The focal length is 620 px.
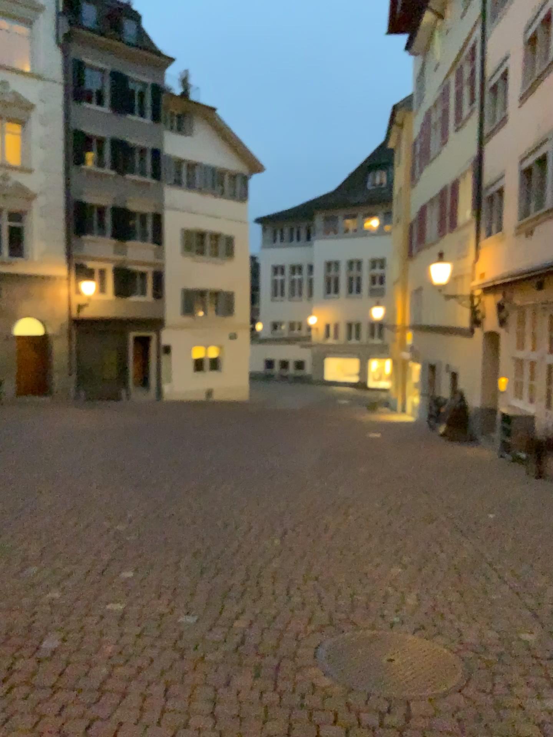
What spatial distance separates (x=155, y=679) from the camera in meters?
2.72

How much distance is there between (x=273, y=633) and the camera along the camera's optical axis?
10.7 ft

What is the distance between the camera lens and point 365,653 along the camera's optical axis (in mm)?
3090

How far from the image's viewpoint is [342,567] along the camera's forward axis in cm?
446

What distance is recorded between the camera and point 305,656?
9.91 ft

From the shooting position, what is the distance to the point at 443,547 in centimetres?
499

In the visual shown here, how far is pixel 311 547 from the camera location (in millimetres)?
4910

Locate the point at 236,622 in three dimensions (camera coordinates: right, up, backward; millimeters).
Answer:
(-215, -1435, -3391)

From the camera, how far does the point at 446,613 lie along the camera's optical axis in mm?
3678

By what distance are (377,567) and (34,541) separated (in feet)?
8.41

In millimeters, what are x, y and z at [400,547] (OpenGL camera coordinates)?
(1006, -1502, -4973)

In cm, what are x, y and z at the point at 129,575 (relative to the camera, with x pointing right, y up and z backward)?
(-95, -141, -404)

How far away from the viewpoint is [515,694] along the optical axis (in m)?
2.77

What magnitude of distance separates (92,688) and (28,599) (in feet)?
3.73
